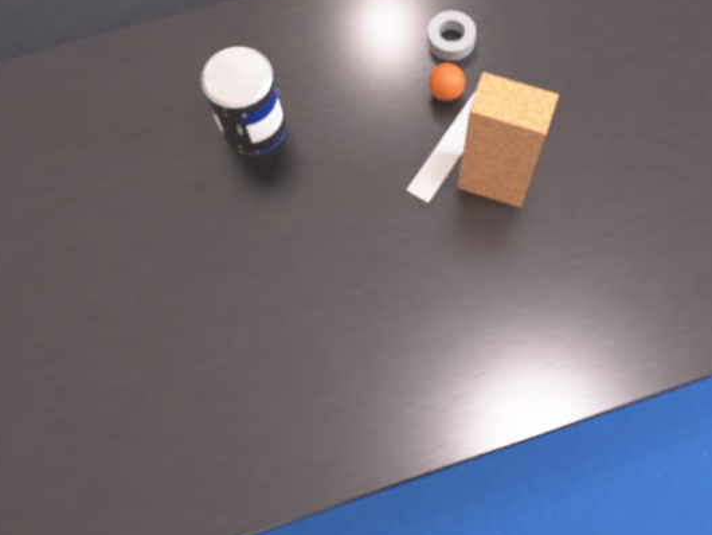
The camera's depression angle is 70 deg.
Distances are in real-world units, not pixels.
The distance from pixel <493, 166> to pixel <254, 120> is 25.8cm.
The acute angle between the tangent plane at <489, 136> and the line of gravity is 0 deg.
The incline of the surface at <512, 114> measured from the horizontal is 1 deg.
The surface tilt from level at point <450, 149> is 0 deg.
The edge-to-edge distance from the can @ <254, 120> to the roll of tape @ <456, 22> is 19.6cm.
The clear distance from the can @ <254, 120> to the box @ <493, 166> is 21.1cm.
